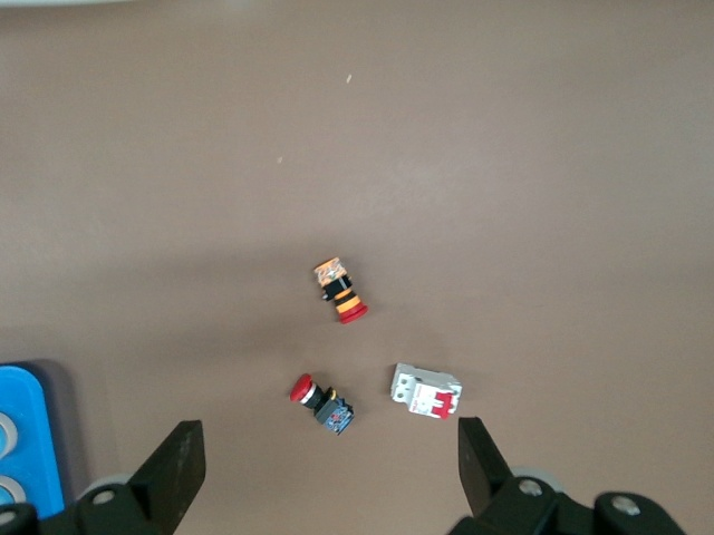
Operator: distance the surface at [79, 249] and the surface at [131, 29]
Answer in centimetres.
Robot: Around 26.7 centimetres, point to point.
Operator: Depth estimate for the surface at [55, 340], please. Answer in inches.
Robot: It's roughly 21.1 inches from the lens.
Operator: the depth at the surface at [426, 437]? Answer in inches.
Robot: Roughly 22.4 inches from the viewpoint.
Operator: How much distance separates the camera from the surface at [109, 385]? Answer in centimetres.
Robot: Maybe 54.5 centimetres.
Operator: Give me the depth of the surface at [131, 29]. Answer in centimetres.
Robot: I'd say 49.6 centimetres.
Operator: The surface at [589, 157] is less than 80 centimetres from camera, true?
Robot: yes
